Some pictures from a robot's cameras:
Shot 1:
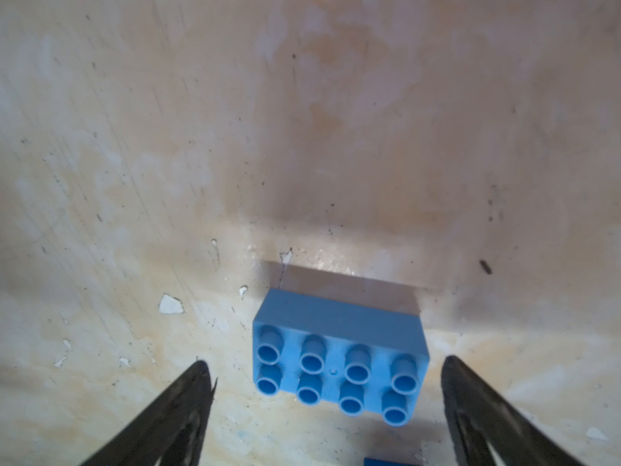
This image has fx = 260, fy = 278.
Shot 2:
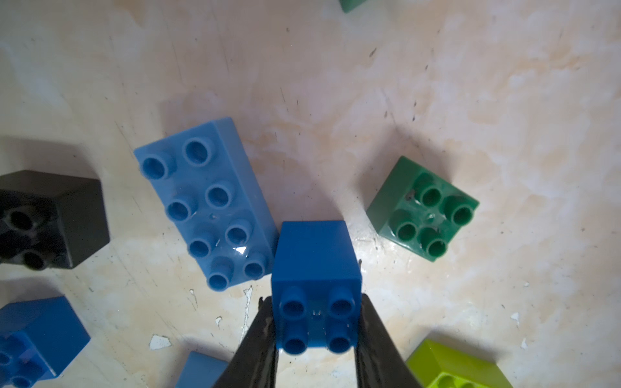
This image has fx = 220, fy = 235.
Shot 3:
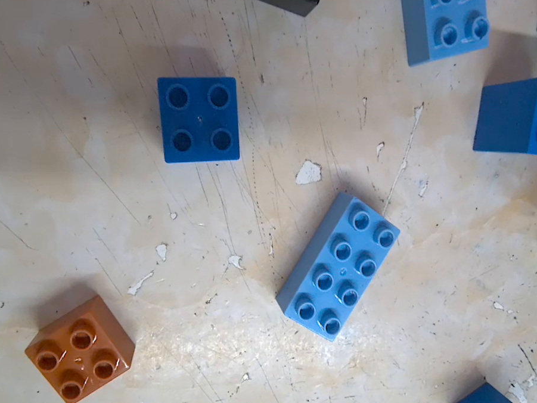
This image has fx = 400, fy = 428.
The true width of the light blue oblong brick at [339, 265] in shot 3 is 35 millimeters.
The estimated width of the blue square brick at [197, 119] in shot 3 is 31 millimeters.
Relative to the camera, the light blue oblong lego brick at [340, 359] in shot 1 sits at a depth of 96 millimeters.
